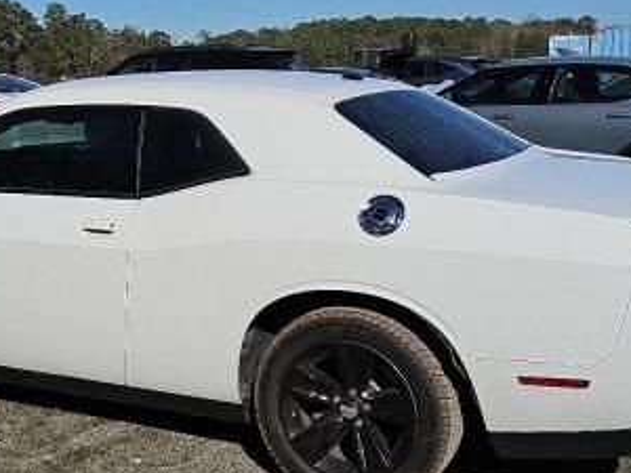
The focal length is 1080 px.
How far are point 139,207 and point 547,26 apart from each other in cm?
5849

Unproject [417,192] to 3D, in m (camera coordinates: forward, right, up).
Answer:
(3.87, 0.35, 0.15)

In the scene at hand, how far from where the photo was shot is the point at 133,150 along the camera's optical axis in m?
4.33

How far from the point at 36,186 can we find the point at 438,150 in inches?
65.3

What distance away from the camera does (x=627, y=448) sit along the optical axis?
12.1 ft

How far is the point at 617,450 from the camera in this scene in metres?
3.72

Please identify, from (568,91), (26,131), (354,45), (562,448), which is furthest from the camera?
(354,45)

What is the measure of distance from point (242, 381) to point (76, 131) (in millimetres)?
1282

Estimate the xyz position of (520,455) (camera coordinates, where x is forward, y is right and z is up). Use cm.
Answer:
(384, 71, -77)

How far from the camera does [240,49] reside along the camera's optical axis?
16696 millimetres

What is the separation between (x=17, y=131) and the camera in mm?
4598

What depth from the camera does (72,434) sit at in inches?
185

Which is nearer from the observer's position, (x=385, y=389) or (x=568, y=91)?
(x=385, y=389)

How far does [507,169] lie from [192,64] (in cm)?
1296

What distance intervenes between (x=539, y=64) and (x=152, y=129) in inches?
282

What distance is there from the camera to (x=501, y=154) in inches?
184

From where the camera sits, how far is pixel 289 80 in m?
4.64

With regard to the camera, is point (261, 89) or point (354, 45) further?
point (354, 45)

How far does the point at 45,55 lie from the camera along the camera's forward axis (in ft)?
157

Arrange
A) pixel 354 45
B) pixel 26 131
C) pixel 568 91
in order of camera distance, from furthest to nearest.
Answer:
pixel 354 45, pixel 568 91, pixel 26 131

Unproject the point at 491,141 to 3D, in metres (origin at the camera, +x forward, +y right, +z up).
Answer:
(4.82, 0.76, 0.41)

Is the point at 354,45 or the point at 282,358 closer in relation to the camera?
the point at 282,358

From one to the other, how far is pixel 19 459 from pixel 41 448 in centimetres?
13
